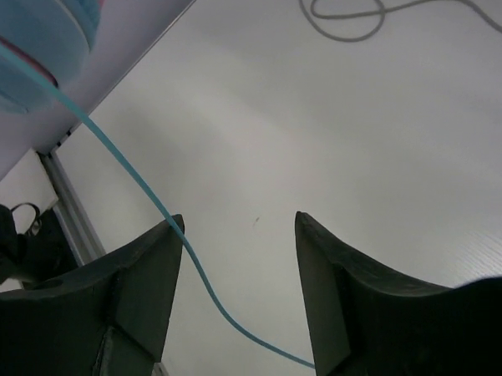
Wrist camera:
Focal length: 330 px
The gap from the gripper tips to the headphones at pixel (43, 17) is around 10.3 cm.
